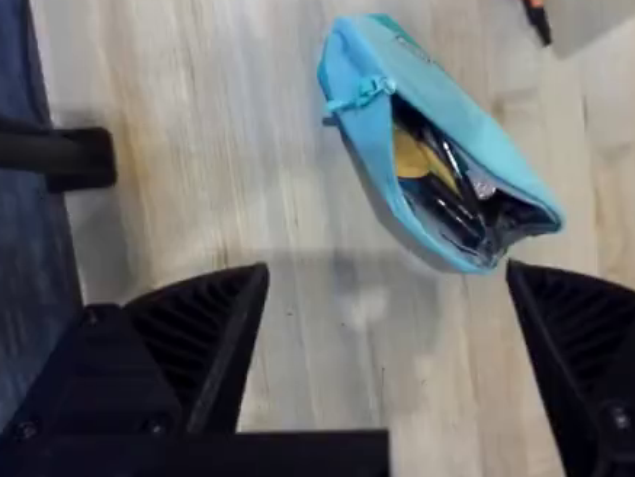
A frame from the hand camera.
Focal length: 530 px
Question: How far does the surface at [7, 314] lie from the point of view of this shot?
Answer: roughly 1280 mm

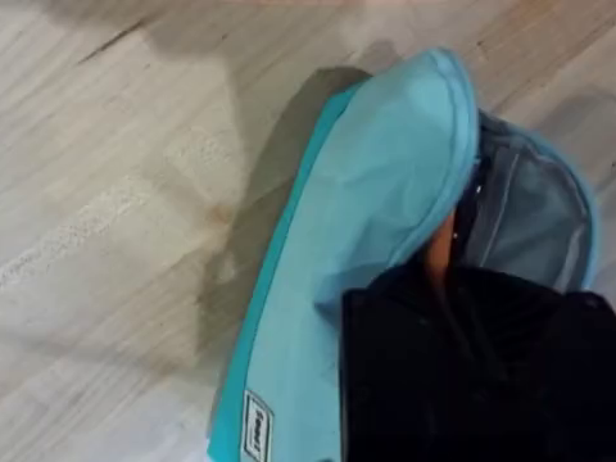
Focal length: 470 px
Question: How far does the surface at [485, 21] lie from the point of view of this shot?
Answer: roughly 241 mm

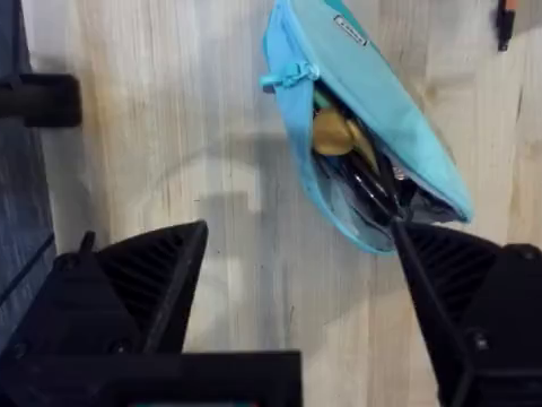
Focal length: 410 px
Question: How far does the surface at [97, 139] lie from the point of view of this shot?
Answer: roughly 396 mm

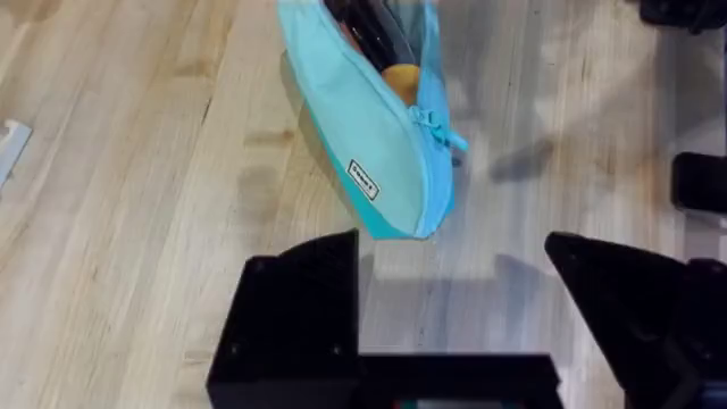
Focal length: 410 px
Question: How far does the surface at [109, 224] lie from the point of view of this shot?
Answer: roughly 371 mm

